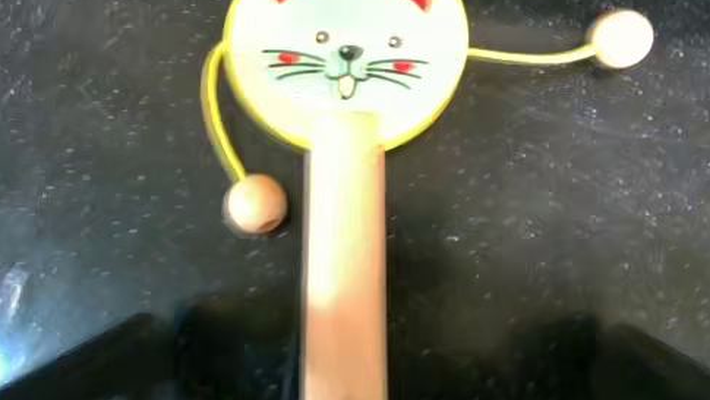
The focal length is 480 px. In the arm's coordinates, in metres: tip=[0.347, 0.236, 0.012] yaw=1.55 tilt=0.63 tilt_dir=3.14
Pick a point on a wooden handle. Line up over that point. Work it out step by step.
Wooden handle: pixel (343, 299)
Going straight down, the gripper lands at: (384, 326)
Gap right in the image: about -0.007 m
Gap up in the image: about 0.007 m
Image right, in the arm's axes = (cos(yaw), sin(yaw)) = (cos(1.55), sin(1.55)) = (0.021, 1.000)
Image up, in the arm's axes = (-sin(yaw), cos(yaw)) = (-1.000, 0.021)
Move = gap right * image right + gap up * image up = -0.007 * (0.021, 1.000) + 0.007 * (-1.000, 0.021) = (-0.007, -0.007) m
Target = tip + move = (0.347, 0.236) + (-0.007, -0.007) = (0.340, 0.229) m
Length of the move = sqrt((-0.007)^2 + (-0.007)^2) = 0.010 m
Already lined up (within 0.02 m)? 0.010 < 0.02, so yes
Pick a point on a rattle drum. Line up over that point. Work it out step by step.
Rattle drum: pixel (346, 50)
Going straight down, the gripper lands at: (384, 326)
Gap right in the image: about -0.008 m
Gap up in the image: about 0.053 m
Image right, in the arm's axes = (cos(yaw), sin(yaw)) = (cos(1.55), sin(1.55)) = (0.021, 1.000)
Image up, in the arm's axes = (-sin(yaw), cos(yaw)) = (-1.000, 0.021)
Move = gap right * image right + gap up * image up = -0.008 * (0.021, 1.000) + 0.053 * (-1.000, 0.021) = (-0.053, -0.007) m
Target = tip + move = (0.347, 0.236) + (-0.053, -0.007) = (0.294, 0.229) m
Length of the move = sqrt((-0.053)^2 + (-0.007)^2) = 0.053 m
Already lined up (within 0.02 m)? 0.053 >= 0.02, so no
